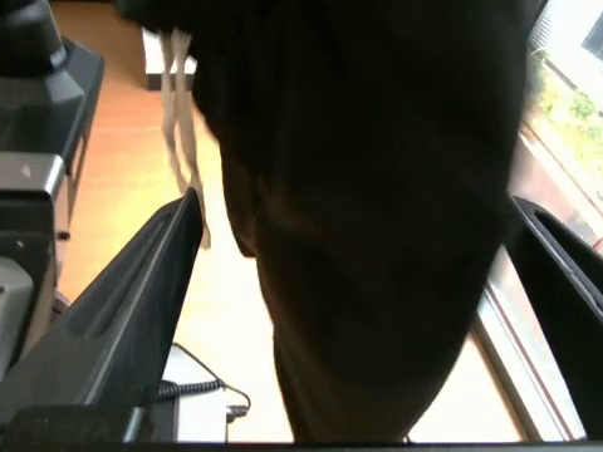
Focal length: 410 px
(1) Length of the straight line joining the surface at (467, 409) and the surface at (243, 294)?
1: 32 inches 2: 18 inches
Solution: 1
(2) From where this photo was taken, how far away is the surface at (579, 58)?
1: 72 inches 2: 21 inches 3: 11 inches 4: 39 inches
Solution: 4
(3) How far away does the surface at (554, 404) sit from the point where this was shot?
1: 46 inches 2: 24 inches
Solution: 1
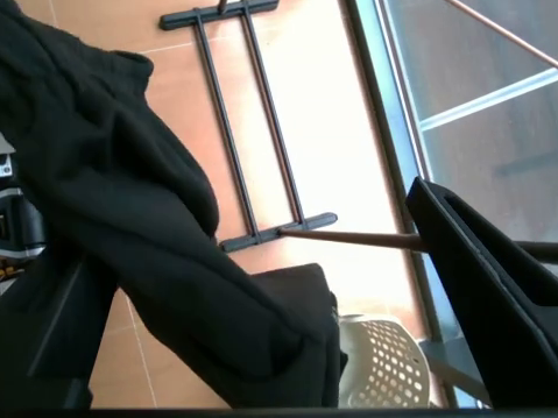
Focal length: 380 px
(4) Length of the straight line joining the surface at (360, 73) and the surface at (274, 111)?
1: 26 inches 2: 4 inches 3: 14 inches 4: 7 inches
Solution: 3
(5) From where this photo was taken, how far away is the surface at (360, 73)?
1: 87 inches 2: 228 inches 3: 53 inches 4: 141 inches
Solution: 3
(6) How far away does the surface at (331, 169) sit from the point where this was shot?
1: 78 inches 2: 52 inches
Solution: 2
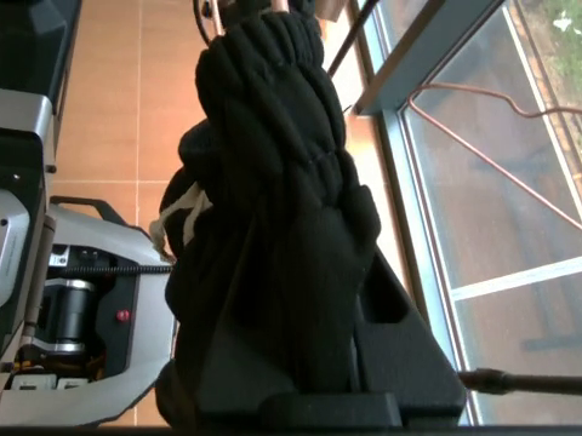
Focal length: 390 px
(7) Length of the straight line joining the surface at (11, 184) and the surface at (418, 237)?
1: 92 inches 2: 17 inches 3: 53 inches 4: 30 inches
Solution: 3
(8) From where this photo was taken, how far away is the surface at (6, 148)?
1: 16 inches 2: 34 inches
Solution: 1
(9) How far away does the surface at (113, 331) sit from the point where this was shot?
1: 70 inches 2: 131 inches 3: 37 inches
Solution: 3
